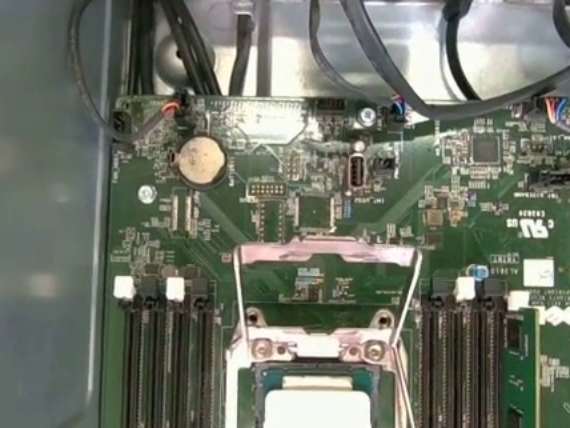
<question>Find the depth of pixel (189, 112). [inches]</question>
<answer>9.2</answer>
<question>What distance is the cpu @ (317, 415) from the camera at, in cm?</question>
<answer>20.7</answer>
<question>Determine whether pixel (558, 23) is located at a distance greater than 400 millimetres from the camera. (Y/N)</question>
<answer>N</answer>
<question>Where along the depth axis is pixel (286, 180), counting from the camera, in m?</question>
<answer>0.229</answer>
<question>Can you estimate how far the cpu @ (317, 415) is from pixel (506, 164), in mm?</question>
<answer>133</answer>
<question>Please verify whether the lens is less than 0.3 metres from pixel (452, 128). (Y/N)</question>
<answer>Y</answer>
